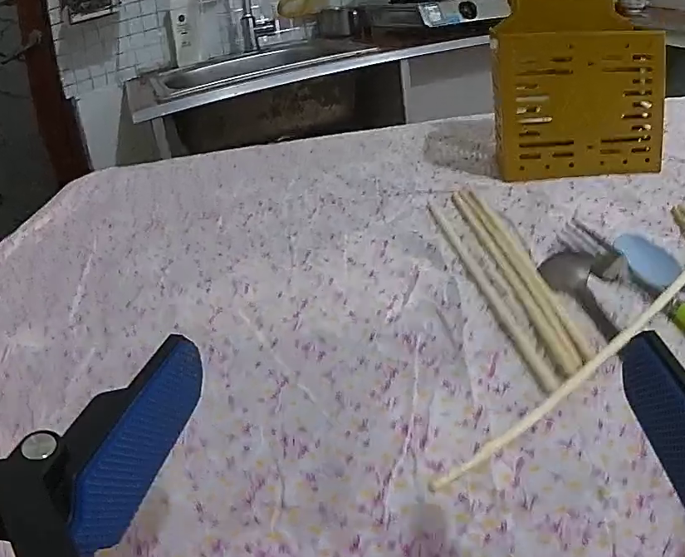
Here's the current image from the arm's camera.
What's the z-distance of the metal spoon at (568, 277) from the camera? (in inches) 11.7 inches
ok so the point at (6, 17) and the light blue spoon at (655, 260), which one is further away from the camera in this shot The point at (6, 17)
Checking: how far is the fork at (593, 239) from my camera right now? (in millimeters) 318 millimeters
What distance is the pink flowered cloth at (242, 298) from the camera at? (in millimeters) 338 millimeters
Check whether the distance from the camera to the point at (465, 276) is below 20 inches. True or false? True
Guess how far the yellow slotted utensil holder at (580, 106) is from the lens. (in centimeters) 38.1 centimeters
